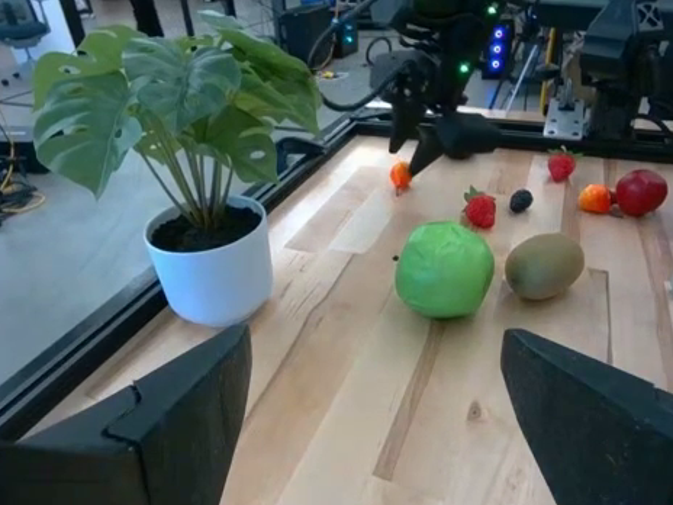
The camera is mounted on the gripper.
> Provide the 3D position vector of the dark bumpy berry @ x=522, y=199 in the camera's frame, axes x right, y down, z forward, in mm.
(207, -72, 516)
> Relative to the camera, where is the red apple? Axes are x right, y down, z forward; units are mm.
(321, -78, 486)
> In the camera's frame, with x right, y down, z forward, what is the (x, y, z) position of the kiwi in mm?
(169, 0, 377)
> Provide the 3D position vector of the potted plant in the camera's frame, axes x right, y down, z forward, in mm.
(-87, -95, 268)
